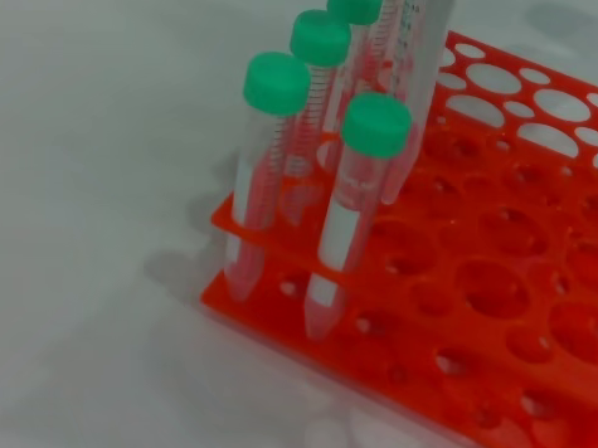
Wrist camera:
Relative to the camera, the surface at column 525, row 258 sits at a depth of 30.2cm.
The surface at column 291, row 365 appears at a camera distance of 30.6cm.
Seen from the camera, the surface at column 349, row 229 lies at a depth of 26.0cm.
